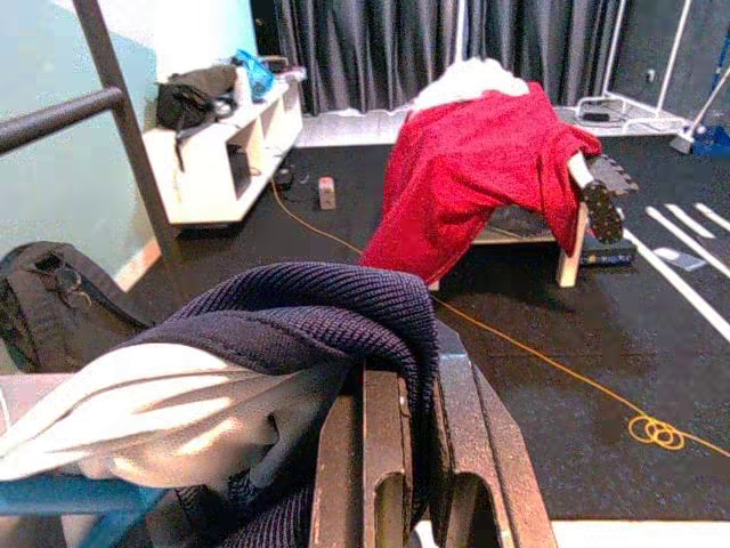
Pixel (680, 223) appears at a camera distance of 1.89 m.
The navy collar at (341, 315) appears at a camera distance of 0.08 m.
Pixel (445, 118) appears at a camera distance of 1.52 m.
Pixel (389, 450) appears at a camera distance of 0.07 m.
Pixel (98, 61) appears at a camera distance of 0.51 m.
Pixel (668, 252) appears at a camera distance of 1.70 m.
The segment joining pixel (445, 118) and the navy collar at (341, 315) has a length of 1.56 m.
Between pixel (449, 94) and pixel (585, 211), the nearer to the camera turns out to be pixel (585, 211).
